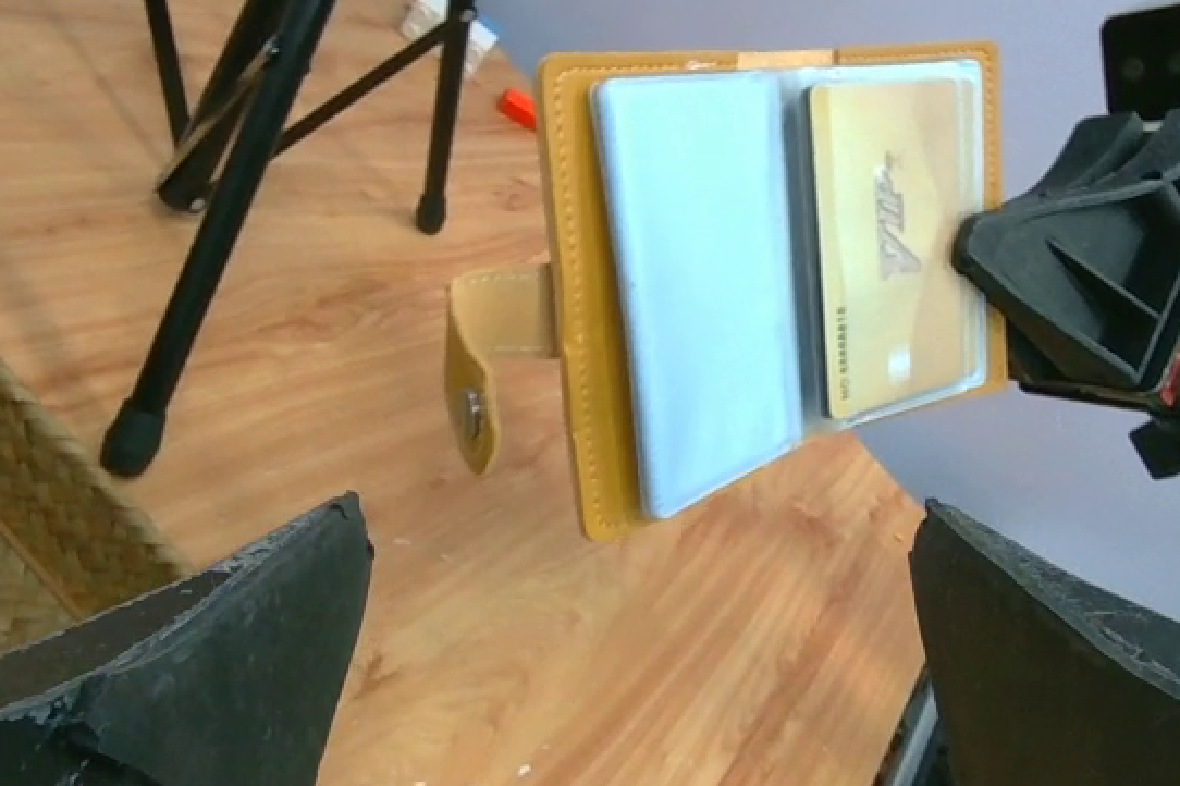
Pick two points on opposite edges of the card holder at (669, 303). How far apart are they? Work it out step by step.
True size ≈ 9.9 cm
Edge pixels: (716, 53), (729, 484)
Size in the image = √((729 - 716)² + (484 - 53)²) = 431 px
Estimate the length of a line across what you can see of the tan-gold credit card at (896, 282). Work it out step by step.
True size ≈ 8.6 cm
Edge pixels: (891, 80), (899, 400)
Size in the image = √((899 - 891)² + (400 - 80)²) = 320 px
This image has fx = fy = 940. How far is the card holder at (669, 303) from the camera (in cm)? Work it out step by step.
Distance = focal length × true size / size in the image = 940 × 9.9 / 431 = 21.6 cm
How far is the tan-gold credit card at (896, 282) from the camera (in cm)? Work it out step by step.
Distance = focal length × true size / size in the image = 940 × 8.6 / 320 = 25.3 cm
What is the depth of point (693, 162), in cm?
20.7
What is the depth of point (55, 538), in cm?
29.5
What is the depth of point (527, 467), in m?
0.493
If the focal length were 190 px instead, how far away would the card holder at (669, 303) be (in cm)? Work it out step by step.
Distance = focal length × true size / size in the image = 190 × 9.9 / 431 = 4.4 cm
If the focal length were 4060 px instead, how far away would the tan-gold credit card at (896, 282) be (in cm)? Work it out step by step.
Distance = focal length × true size / size in the image = 4060 × 8.6 / 320 = 109.1 cm
